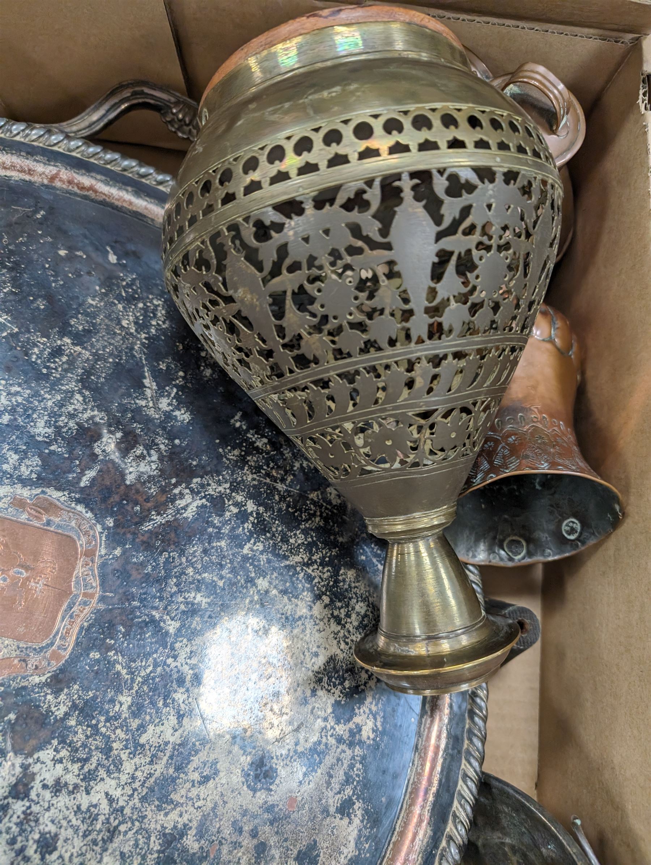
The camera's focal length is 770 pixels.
Prompt: is the brass pierced urn seen at 372,286 thinner than 8 centimetres across
Response: nope

Prompt: is the urn pedestal foot seen at 430,613 thinner than 20 centimetres across
Response: yep

Prompt: Need the brass pierced urn seen at 372,286's length. Answer in a sentence.
Response: It comes to about 30.7 centimetres.

Prompt: Out of the copper handle loop seen at 543,85 and the brass pierced urn seen at 372,286, which one is the farther away? Answer in a sentence.
Response: It's the copper handle loop.

Prompt: Taking depth into account, what's the distance between the brass pierced urn seen at 372,286 and the copper vessel rim seen at 321,24? Answer in a sentence.
Response: It's about 12.9 centimetres.

Prompt: Identify the one closer to the camera: the copper vessel rim seen at 321,24 or the urn pedestal foot seen at 430,613. Answer in a sentence.
Response: The closer one is the copper vessel rim.

